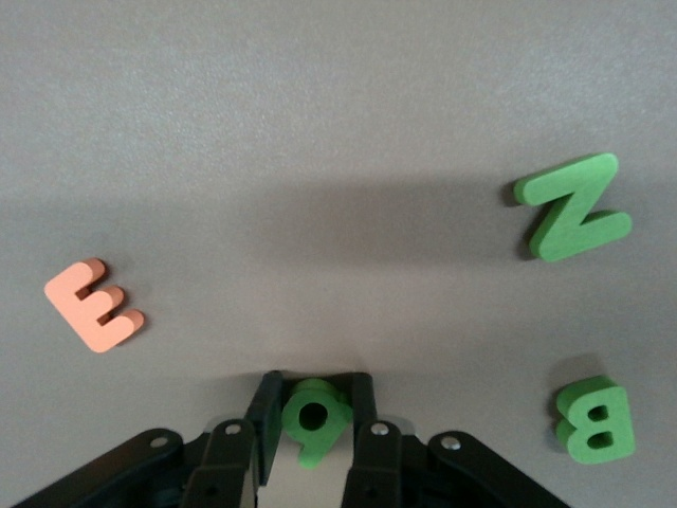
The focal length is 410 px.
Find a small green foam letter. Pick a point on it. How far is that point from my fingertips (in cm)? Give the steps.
Where the fingertips would meet: pixel (316, 413), depth ≈ 16.4 cm
Small green foam letter: pixel (596, 433), depth ≈ 15.3 cm
Ahead = object depth - fingertip depth = 15.3 - 16.4 = -1.1 cm
Right of the fingertips ≈ 10.6 cm
Down from the fingertips ≈ 0.4 cm
Distance = √(ahead² + right² + down²) = √((-1.1)² + 10.6² + 0.4²) = 10.7 cm
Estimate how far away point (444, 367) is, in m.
0.157
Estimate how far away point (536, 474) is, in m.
0.167
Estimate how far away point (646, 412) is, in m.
0.160
